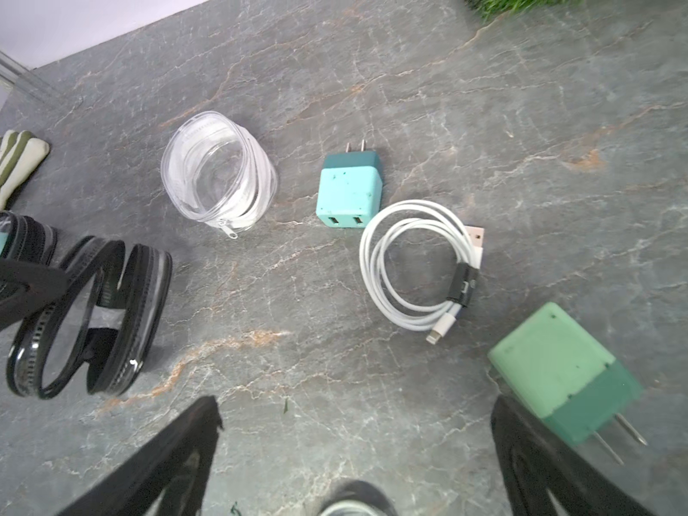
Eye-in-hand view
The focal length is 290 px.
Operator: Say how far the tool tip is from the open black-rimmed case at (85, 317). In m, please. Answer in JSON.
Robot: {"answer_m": 0.174}
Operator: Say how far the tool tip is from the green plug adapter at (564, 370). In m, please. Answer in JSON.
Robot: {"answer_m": 0.102}
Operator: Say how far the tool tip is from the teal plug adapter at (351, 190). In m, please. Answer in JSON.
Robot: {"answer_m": 0.134}
